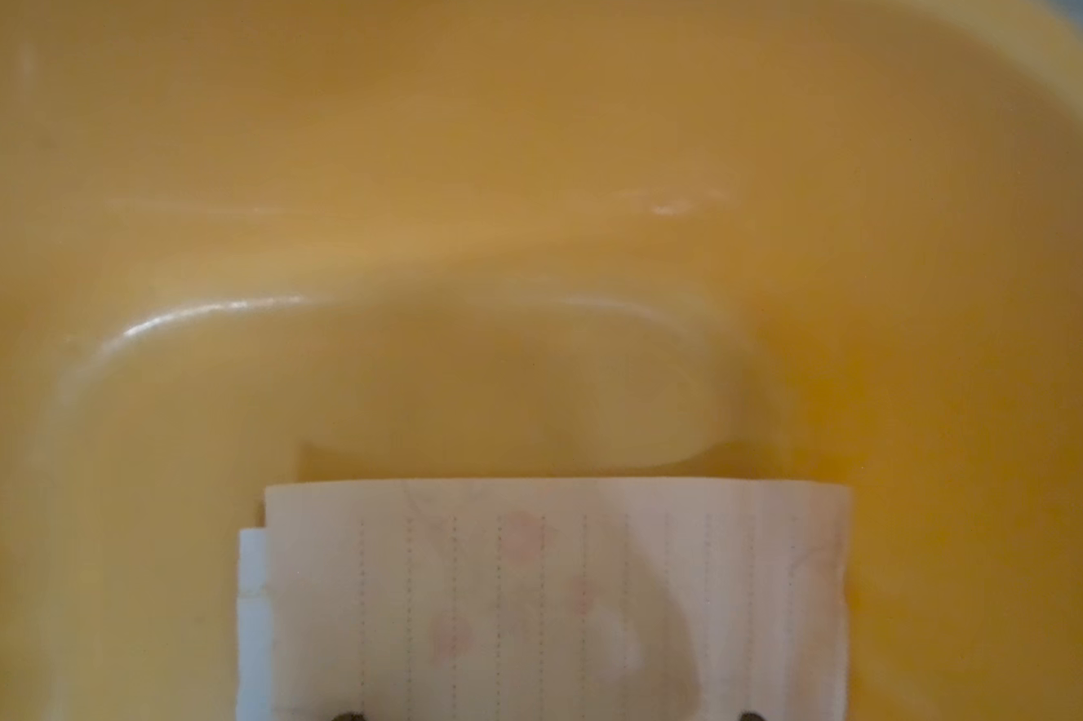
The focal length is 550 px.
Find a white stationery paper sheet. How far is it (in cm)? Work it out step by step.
Location: (550, 630)
Opposite edges: (271, 698), (845, 698)
Span in the image = 845 − 271 = 574 px
True span ≈ 10.7 cm
Depth = focal length × true span ÷ span in the image = 550 × 10.7 ÷ 574 = 10.3 cm
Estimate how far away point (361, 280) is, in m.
0.095
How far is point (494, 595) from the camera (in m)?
0.101
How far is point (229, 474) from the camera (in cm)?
9.8
